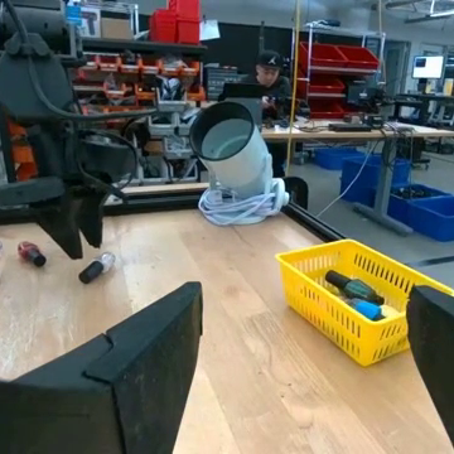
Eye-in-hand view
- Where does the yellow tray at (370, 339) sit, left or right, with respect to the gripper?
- Right.
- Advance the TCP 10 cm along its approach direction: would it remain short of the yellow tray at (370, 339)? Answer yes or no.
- Yes.
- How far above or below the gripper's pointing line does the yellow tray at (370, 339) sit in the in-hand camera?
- 15.2 cm down.
